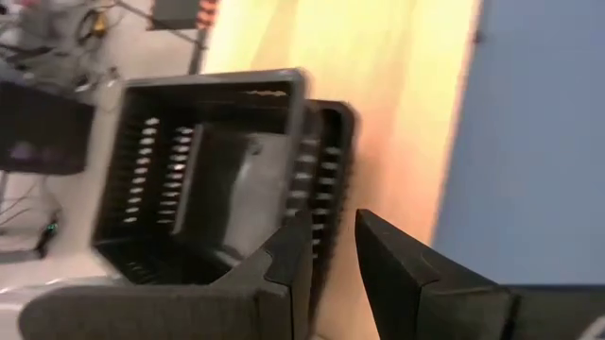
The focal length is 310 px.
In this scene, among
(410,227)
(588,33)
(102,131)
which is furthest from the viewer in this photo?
(102,131)

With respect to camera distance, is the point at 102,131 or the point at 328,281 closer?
the point at 328,281

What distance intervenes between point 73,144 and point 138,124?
2.26 metres

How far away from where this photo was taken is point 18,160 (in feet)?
5.77

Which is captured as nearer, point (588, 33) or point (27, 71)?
point (588, 33)

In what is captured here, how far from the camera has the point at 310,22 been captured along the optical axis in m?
0.22

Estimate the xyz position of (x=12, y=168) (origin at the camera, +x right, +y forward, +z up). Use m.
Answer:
(-1.683, 1.744, 0.028)

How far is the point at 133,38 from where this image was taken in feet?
6.29

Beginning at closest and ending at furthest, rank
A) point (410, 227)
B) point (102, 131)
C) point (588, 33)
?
point (410, 227)
point (588, 33)
point (102, 131)

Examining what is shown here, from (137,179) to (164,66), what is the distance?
1810mm

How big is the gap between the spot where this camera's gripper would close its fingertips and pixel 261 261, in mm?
45

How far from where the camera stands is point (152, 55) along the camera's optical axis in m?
1.82

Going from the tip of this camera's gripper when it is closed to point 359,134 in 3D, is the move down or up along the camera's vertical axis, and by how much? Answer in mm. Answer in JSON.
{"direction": "up", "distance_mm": 44}

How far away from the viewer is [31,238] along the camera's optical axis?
2.23 m

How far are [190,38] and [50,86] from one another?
42.10 inches

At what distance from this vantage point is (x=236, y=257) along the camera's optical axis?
0.21 m

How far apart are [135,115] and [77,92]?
240.8 centimetres

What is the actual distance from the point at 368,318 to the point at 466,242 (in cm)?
16.1

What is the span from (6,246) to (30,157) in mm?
975

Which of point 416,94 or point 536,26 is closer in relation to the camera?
point 416,94

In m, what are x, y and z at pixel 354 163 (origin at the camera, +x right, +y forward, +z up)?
(0.031, 0.192, 0.006)

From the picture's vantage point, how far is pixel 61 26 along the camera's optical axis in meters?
2.28

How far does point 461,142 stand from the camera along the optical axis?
0.985ft

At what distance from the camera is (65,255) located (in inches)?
80.90

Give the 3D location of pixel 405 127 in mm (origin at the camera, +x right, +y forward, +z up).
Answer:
(60, 182, 27)

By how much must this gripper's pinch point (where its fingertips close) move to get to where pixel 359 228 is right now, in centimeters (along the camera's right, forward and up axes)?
(0.7, -1.2, 0.2)

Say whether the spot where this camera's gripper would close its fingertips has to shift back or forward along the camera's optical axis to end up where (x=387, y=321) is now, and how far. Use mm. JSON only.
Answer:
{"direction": "back", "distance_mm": 34}
